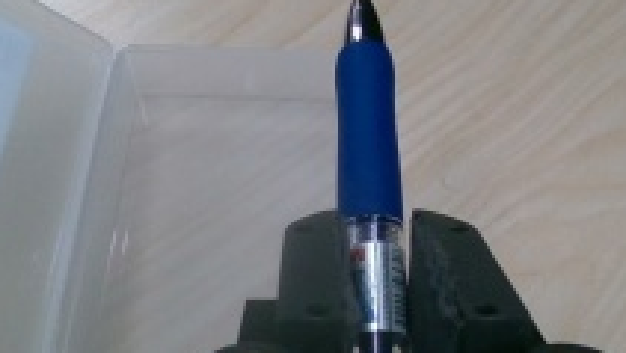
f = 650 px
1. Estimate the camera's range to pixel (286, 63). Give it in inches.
It's about 8.4 in away.
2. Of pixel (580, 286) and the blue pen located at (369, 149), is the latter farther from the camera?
no
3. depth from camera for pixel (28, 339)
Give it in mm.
Depth: 145 mm.
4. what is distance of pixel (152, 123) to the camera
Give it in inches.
Close to 7.9 in.
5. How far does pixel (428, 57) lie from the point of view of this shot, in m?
It's about 0.223 m away.
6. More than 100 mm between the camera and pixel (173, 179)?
yes
